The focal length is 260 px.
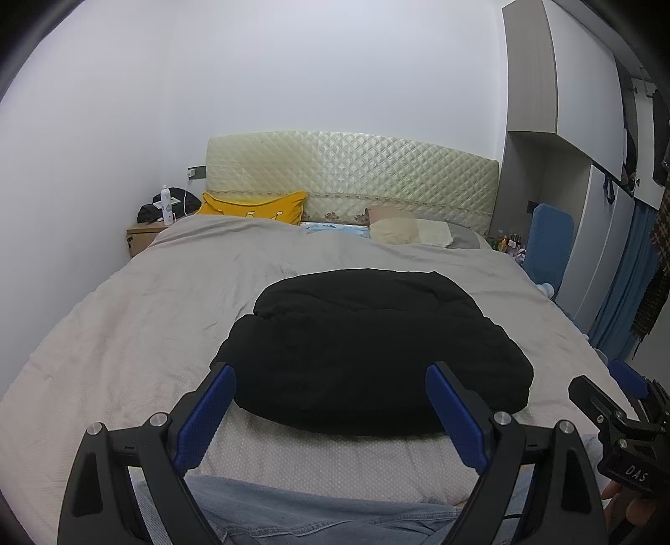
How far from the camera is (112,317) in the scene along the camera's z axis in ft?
1.782

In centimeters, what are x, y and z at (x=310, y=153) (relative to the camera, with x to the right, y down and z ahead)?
(-12.5, -76.2, 127.0)

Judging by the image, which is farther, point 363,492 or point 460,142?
point 460,142

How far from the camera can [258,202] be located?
4.316 feet

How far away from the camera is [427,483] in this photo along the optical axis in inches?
11.23

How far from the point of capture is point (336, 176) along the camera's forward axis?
1.326m

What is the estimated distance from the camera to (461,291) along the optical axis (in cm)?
54.0

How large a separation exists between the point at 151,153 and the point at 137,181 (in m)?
0.238

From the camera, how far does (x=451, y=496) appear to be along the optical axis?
10.26 inches

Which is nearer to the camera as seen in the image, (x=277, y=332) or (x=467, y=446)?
(x=467, y=446)

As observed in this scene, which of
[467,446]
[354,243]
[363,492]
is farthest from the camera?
[354,243]

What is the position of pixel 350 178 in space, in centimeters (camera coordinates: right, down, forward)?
(9.9, -62.5, 132.9)

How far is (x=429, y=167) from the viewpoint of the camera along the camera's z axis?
124.5cm

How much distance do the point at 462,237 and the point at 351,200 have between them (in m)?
0.636

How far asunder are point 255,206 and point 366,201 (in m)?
0.612

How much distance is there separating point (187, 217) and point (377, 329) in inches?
47.82

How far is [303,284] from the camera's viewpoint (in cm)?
53.3

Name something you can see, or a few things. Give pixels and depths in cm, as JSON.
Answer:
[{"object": "folded black puffy jacket", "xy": [369, 348], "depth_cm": 34.8}, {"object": "beige bed", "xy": [138, 319], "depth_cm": 55.9}, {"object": "quilted headboard", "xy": [356, 176], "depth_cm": 132.0}]
